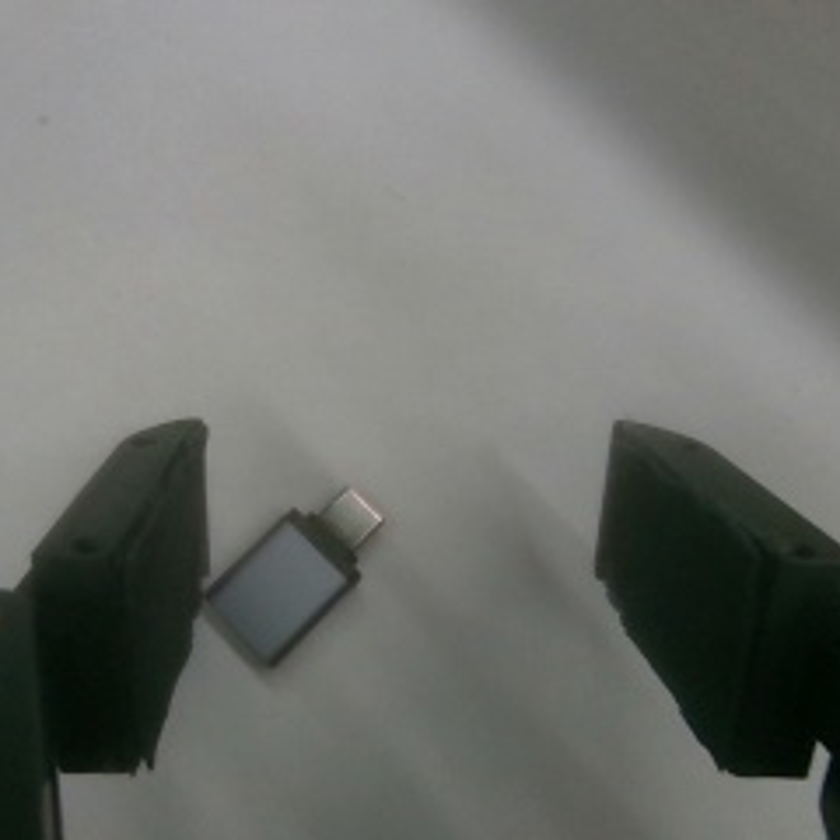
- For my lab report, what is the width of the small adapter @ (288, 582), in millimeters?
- 14 mm.
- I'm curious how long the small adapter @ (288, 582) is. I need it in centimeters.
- 2.8 cm.
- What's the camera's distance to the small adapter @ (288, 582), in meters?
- 0.110 m.
